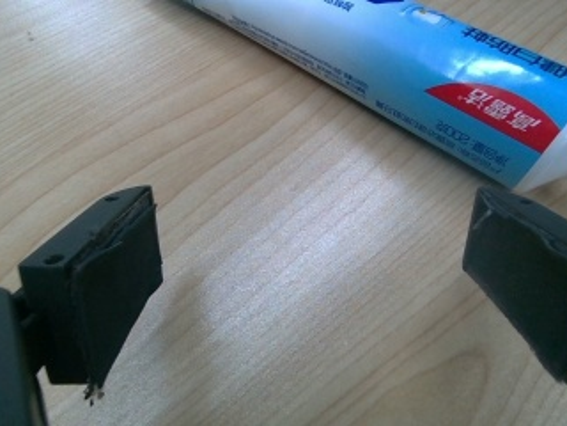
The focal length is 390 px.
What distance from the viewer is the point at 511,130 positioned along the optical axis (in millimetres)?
108

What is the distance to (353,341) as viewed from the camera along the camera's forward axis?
0.111m

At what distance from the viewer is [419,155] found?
0.140 m

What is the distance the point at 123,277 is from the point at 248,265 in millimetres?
47

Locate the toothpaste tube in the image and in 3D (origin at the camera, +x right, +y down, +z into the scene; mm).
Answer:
[408,68], at (40, -46, 122)

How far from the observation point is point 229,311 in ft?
0.380

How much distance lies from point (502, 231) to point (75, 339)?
0.087 metres

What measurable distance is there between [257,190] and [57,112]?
87 millimetres

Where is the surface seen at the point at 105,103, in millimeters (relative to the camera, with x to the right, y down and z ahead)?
(-70, -43, 152)

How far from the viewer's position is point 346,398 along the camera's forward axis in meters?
0.105

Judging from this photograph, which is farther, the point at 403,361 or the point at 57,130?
the point at 57,130

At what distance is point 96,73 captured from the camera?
16.0 centimetres

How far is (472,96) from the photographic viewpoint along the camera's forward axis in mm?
113

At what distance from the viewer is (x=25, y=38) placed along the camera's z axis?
0.170 metres

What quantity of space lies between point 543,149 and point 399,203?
0.044 meters

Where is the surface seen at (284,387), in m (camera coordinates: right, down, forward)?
(0.000, 0.048, 0.106)

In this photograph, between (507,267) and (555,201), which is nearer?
(507,267)
